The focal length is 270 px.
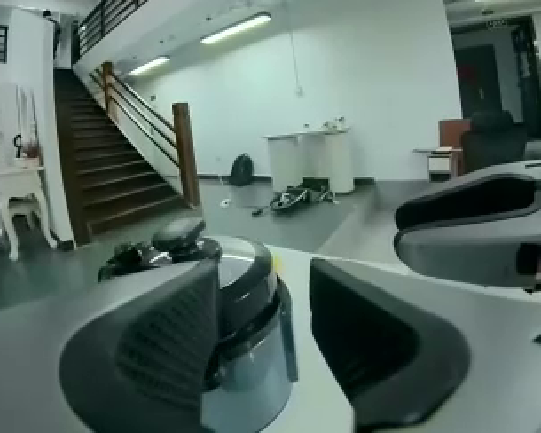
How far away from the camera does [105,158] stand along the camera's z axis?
3.182 m

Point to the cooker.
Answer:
(252, 384)

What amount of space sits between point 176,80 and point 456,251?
545.1cm

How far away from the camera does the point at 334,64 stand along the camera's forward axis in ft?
9.536

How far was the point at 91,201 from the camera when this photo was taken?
102.51 inches

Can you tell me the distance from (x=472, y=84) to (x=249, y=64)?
5.549 m

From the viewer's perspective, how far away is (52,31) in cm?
155.1

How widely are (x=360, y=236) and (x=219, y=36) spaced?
121.70 inches

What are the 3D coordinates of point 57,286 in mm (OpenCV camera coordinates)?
(-1456, 589, 1650)

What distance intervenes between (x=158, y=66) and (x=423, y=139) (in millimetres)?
5098

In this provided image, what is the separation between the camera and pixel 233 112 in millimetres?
4011

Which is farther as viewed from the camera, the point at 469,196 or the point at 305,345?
the point at 305,345

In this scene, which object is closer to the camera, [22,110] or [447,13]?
[22,110]

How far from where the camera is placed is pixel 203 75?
411.3cm

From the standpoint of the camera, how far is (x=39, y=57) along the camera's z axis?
1.595 metres

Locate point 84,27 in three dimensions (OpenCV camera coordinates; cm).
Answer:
(-422.5, -386.8, 411.4)

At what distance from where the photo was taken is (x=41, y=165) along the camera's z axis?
196.7 centimetres
